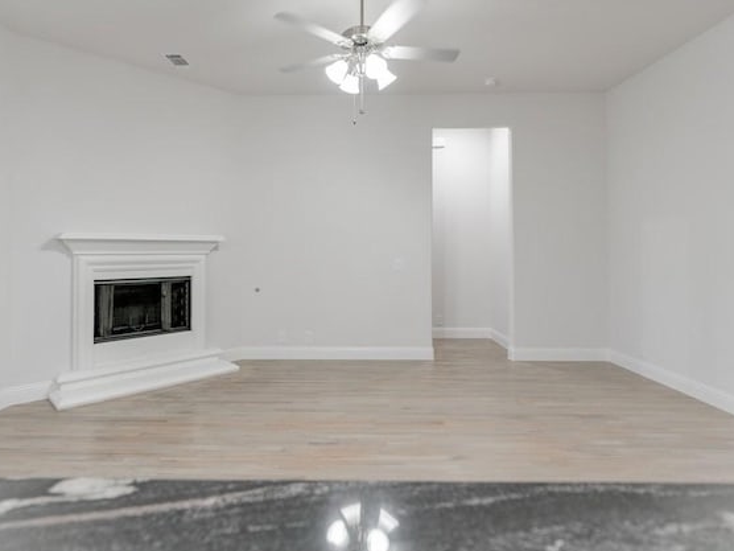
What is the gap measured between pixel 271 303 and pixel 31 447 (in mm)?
2898

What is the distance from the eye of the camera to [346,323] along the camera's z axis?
568cm

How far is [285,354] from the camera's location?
5.62 m

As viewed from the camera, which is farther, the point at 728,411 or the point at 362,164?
the point at 362,164

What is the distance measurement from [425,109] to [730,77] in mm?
2764

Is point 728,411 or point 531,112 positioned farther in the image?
point 531,112

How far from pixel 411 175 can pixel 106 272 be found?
330 centimetres

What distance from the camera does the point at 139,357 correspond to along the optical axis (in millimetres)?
4530

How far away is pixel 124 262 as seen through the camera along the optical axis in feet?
14.6

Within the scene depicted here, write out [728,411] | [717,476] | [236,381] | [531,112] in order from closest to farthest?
[717,476] → [728,411] → [236,381] → [531,112]

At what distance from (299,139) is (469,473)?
4140 millimetres

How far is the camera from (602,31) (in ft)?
13.4

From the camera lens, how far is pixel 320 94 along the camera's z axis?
5.60 m

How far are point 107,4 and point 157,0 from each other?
38 centimetres

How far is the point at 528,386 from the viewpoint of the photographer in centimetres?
455

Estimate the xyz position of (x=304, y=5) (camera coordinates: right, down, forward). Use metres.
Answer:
(-0.45, -1.93, 3.57)

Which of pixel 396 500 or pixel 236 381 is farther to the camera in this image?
pixel 236 381

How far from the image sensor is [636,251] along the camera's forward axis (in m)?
5.11

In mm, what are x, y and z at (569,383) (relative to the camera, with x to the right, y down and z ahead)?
(1842, 987, 4641)

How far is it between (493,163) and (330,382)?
13.7ft

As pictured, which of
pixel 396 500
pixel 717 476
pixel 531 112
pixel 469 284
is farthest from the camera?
pixel 469 284

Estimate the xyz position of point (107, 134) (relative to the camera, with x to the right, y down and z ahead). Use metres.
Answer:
(-2.36, -1.28, 4.46)

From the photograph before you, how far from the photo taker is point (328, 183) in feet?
18.6
